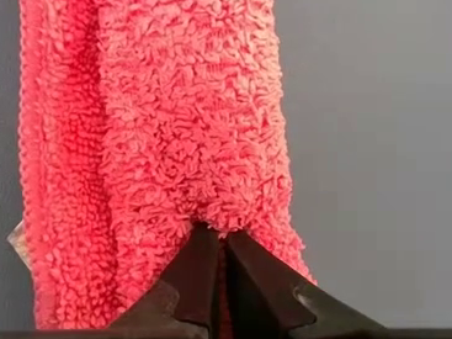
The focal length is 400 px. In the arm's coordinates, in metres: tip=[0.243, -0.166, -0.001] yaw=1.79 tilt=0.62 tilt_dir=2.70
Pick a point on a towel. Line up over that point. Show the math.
Towel: pixel (211, 207)
Going straight down, the gripper lands at: (181, 247)
Error right in the picture ≈ -0.005 m, ignoring height (the point only appears right of the landing spot because of the viewpoint)
Error up in the picture ≈ 0.011 m
Picture right, in the arm's axes = (cos(yaw), sin(yaw)) = (cos(1.79), sin(1.79)) = (-0.217, 0.976)
Picture up, in the arm's axes = (-sin(yaw), cos(yaw)) = (-0.976, -0.217)
Move = error right × picture right + error up × picture up = -0.005 × (-0.217, 0.976) + 0.011 × (-0.976, -0.217) = (-0.010, -0.007) m
Target = tip + move = (0.243, -0.166) + (-0.010, -0.007) = (0.233, -0.173) m
Length of the move = √((-0.010)² + (-0.007)²) = 0.012 m
Lined up before the move (within 0.02 m)? 0.012 < 0.02, so yes
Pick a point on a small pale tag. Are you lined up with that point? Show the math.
Small pale tag: pixel (16, 240)
Going straight down, the gripper lands at: (181, 247)
Error right in the picture ≈ -0.052 m
Error up in the picture ≈ 0.002 m
Picture right, in the arm's axes = (cos(yaw), sin(yaw)) = (cos(1.79), sin(1.79)) = (-0.217, 0.976)
Picture up, in the arm's axes = (-sin(yaw), cos(yaw)) = (-0.976, -0.217)
Move = error right × picture right + error up × picture up = -0.052 × (-0.217, 0.976) + 0.002 × (-0.976, -0.217) = (0.009, -0.051) m
Target = tip + move = (0.243, -0.166) + (0.009, -0.051) = (0.252, -0.217) m
Length of the move = √(0.009² + (-0.051)²) = 0.052 m
Lined up (within 0.02 m)? 0.052 ≥ 0.02, so no
